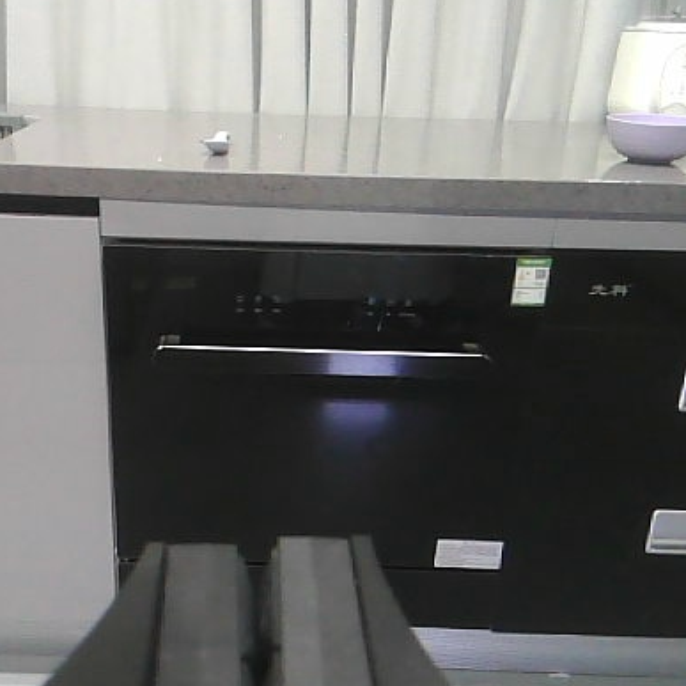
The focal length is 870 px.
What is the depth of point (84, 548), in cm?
133.0
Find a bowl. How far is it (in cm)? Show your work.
Position in the image: (656, 137)
Edge pixels: (657, 114), (657, 163)
Size in the image = 163 - 114 = 49 px
Physical size ≈ 6.7 cm
Depth = focal length × physical size / size in the image = 870 × 6.7 / 49 = 119.0 cm
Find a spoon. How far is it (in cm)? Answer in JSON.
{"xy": [217, 144], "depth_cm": 120.5}
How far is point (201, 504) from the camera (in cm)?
128.6
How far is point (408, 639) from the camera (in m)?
0.09
